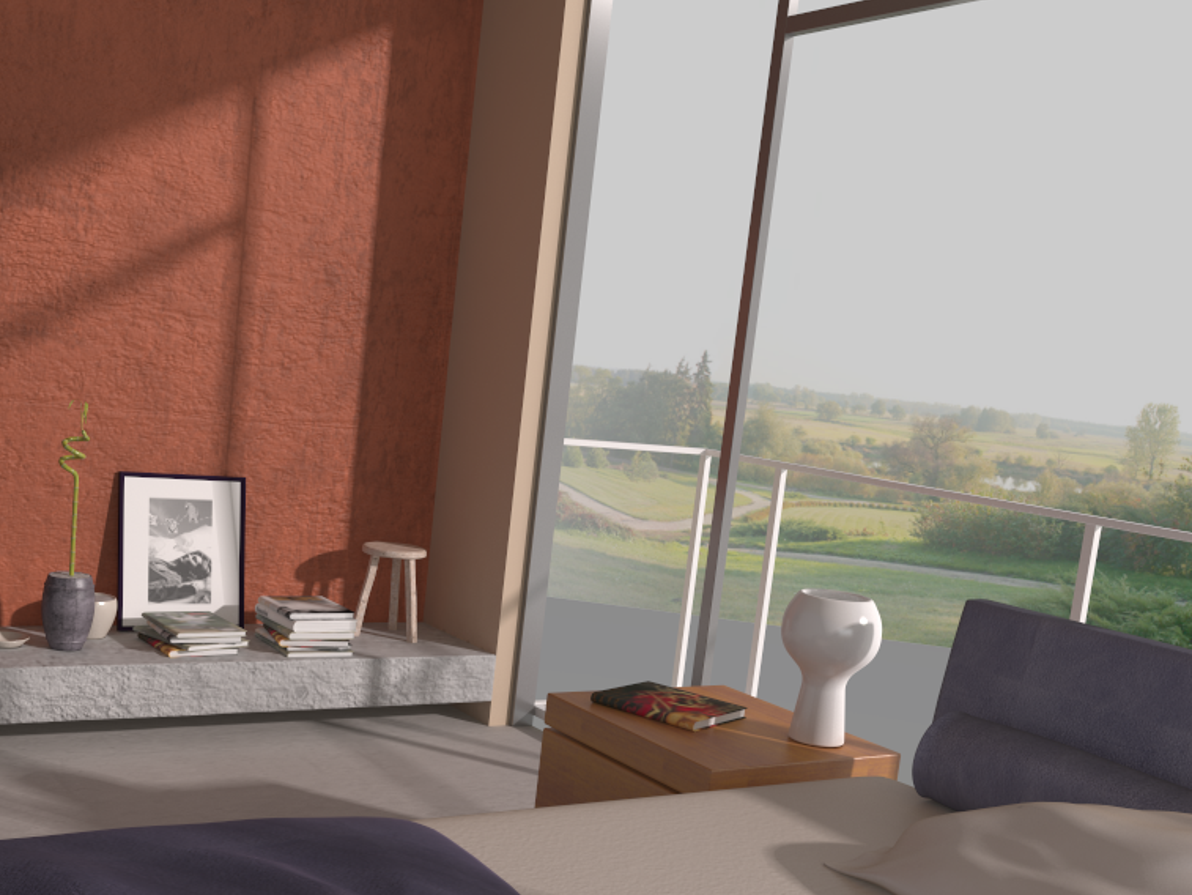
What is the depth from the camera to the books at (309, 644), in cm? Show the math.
Opposite edges: (256, 634), (352, 649)
True size across the line of sight ≈ 34.3 cm
Size in pixels = √((352 − 256)² + (649 − 634)²) = 97 px
Focal length ≈ 1400 px
Distance from the camera = focal length × true size / size in pixels = 1400 × 34.3 / 97 = 495.1 cm
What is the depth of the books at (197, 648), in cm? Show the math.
Opposite edges: (136, 633), (246, 645)
True size across the line of sight ≈ 37.7 cm
Size in pixels = √((246 − 136)² + (645 − 633)²) = 111 px
Distance from the camera = focal length × true size / size in pixels = 1400 × 37.7 / 111 = 475.5 cm
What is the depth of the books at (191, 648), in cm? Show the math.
Opposite edges: (138, 634), (245, 645)
True size across the line of sight ≈ 36.8 cm
Size in pixels = √((245 − 138)² + (645 − 634)²) = 108 px
Distance from the camera = focal length × true size / size in pixels = 1400 × 36.8 / 108 = 477.0 cm
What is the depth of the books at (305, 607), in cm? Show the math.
Opposite edges: (256, 610), (353, 612)
True size across the line of sight ≈ 34.4 cm
Size in pixels = √((353 − 256)² + (612 − 610)²) = 97 px
Distance from the camera = focal length × true size / size in pixels = 1400 × 34.4 / 97 = 496.5 cm
